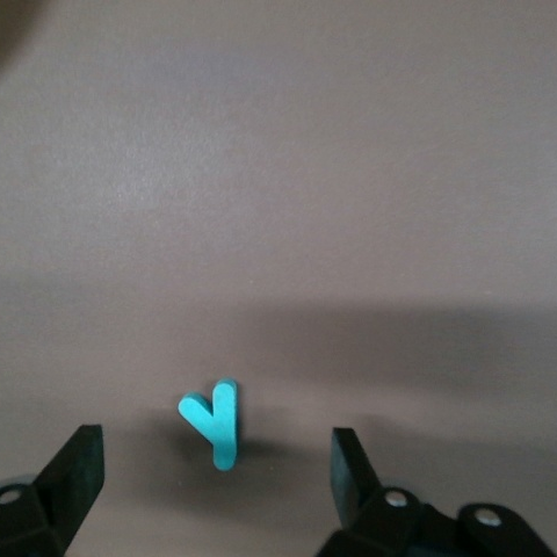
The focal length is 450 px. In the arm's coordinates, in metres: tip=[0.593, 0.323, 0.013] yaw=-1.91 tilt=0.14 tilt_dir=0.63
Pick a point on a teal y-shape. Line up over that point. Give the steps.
Teal y-shape: at (214, 421)
Going straight down, the gripper lands at: (225, 433)
Offset right in the image ≈ -0.004 m
Offset up in the image ≈ 0.004 m
Image right, in the arm's axes = (cos(yaw), sin(yaw)) = (cos(-1.91), sin(-1.91)) = (-0.333, -0.943)
Image up, in the arm's axes = (-sin(yaw), cos(yaw)) = (0.943, -0.333)
Move = offset right × image right + offset up × image up = -0.004 × (-0.333, -0.943) + 0.004 × (0.943, -0.333) = (0.005, 0.002) m
Target = tip + move = (0.593, 0.323) + (0.005, 0.002) = (0.598, 0.325) m
Distance to move = √(0.005² + 0.002²) = 0.005 m
Lined up to begin with (within 0.02 m)? 0.005 < 0.02, so yes
